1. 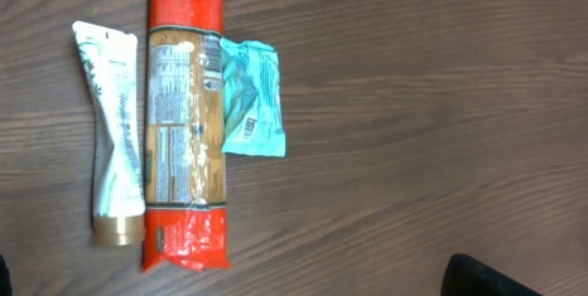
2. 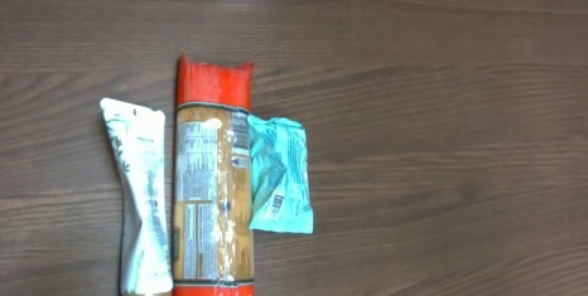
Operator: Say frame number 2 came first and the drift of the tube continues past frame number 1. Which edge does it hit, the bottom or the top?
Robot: the top
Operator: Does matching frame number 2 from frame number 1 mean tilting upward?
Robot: yes
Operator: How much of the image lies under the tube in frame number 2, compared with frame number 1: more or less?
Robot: less
